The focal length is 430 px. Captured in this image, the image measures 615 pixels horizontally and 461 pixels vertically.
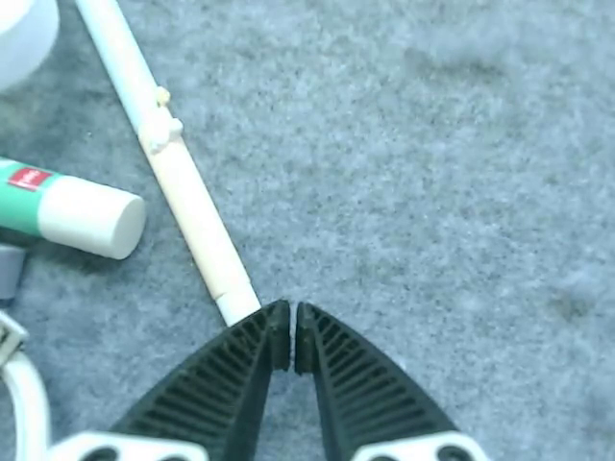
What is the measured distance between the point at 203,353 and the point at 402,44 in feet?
0.388

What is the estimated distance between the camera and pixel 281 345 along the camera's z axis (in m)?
0.114

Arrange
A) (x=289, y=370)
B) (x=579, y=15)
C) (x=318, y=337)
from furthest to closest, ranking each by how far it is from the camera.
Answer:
(x=579, y=15)
(x=289, y=370)
(x=318, y=337)

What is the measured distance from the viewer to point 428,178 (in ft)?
0.469

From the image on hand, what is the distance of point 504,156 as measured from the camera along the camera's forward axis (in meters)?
0.145

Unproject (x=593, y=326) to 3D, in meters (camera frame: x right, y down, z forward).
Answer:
(0.087, 0.030, 0.137)

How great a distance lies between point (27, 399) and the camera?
4.48 inches

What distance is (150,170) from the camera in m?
0.140

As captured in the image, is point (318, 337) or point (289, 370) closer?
point (318, 337)

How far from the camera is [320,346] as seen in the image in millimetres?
105

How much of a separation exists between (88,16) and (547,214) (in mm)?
163

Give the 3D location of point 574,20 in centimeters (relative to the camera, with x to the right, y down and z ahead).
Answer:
(9.0, -7.5, 15.3)

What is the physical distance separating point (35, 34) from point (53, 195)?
1.71 inches

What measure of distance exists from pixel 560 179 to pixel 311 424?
112 mm

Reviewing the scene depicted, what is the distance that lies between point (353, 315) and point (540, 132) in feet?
0.289

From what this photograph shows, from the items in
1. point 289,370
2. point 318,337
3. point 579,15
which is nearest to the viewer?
point 318,337

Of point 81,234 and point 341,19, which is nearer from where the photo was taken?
point 81,234

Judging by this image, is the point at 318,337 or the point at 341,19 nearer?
the point at 318,337

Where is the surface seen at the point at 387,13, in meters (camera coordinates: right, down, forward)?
(0.024, -0.075, 0.151)

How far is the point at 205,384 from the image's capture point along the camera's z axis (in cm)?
9.1

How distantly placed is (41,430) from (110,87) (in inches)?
4.12

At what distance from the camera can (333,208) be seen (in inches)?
5.53

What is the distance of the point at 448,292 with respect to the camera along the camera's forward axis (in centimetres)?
13.8
